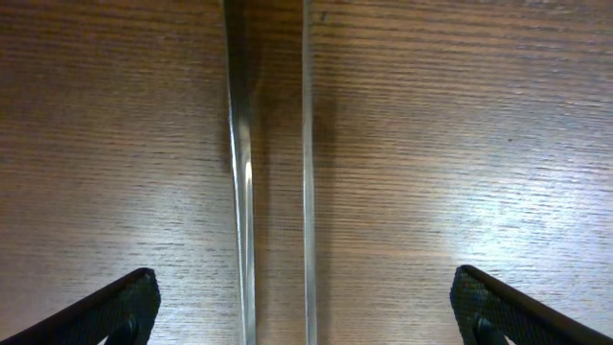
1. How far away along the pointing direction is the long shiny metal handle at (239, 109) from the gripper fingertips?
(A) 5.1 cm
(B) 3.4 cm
B
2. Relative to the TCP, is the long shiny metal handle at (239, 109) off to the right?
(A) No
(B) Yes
A
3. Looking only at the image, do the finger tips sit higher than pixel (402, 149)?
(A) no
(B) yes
A
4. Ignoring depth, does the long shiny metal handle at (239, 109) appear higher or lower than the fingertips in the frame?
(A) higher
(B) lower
A
